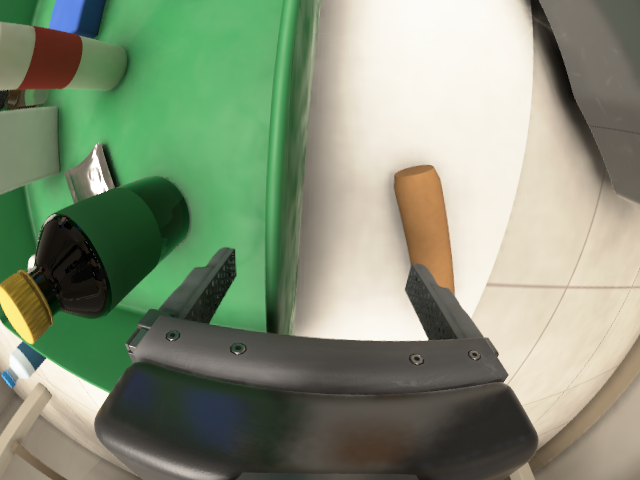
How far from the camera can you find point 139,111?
17.1 cm

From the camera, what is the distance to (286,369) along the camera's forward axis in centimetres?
6.1

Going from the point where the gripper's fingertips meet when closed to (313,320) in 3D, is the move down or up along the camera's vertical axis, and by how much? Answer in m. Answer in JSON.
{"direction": "down", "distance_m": 0.061}

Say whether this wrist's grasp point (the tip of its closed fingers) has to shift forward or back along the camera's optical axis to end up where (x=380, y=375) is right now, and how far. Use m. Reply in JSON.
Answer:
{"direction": "back", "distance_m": 0.101}

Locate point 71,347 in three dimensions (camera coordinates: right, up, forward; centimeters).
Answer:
(-26.4, -11.4, 17.3)

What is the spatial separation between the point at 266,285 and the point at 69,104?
29.9cm

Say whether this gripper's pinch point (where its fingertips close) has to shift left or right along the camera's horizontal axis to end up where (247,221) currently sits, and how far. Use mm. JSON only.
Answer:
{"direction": "left", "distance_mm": 61}

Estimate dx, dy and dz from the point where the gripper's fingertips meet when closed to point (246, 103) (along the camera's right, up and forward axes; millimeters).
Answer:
(-57, 121, 10)

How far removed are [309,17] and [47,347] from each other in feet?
1.225

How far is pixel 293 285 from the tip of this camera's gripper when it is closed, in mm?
34

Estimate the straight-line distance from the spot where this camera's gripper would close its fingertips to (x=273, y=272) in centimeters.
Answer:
7.0

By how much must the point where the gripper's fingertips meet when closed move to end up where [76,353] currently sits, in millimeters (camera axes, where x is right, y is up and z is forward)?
(-253, -98, 7)

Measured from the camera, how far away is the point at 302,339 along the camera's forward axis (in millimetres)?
73

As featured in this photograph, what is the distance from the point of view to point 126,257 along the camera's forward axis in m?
0.123

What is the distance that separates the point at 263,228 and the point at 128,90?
0.181 metres

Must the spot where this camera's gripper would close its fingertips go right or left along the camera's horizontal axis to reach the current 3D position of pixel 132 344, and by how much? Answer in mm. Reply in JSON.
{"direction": "left", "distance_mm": 66}

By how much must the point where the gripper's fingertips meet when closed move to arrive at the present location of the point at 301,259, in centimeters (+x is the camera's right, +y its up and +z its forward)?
(-1.8, 0.2, 6.5)

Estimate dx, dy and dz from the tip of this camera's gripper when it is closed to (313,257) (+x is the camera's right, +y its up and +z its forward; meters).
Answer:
(-0.007, 0.004, 0.064)

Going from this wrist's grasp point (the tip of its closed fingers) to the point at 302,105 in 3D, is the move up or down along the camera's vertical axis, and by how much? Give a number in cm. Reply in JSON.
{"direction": "up", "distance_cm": 8.7}

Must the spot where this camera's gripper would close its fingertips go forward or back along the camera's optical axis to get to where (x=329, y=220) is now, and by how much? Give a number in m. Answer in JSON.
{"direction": "forward", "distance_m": 0.051}
